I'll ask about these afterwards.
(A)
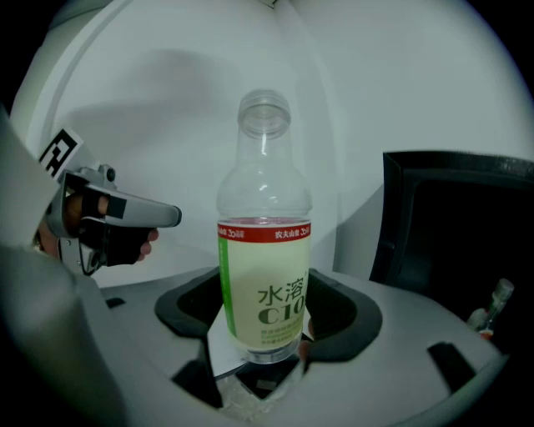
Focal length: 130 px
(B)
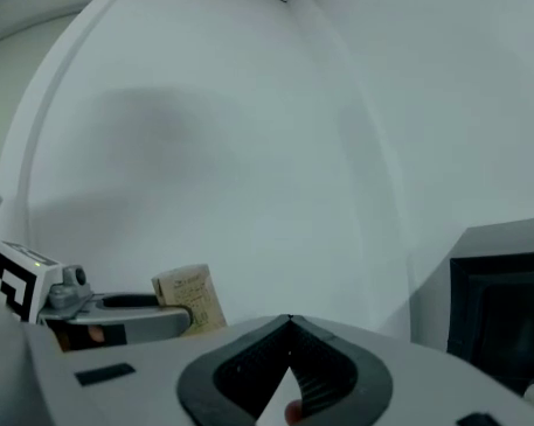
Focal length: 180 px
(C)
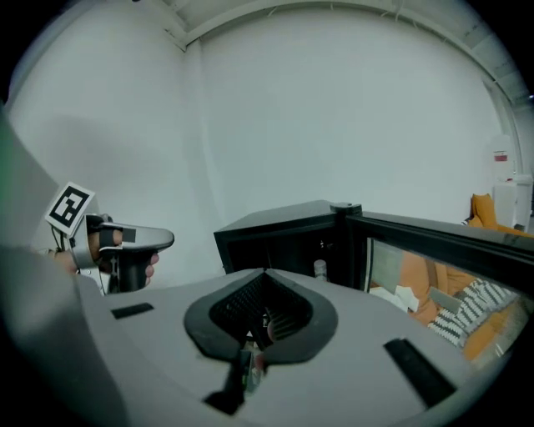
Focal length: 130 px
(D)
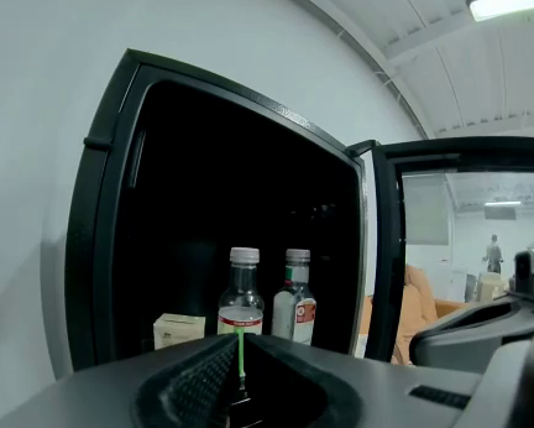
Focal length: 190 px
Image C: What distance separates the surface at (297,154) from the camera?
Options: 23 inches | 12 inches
23 inches

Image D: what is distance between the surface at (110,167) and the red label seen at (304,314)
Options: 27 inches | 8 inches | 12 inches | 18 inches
12 inches

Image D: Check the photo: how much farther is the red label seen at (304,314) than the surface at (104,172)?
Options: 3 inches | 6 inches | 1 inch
6 inches

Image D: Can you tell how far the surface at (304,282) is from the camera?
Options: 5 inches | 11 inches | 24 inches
11 inches

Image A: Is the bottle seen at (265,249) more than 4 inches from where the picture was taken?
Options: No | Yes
No

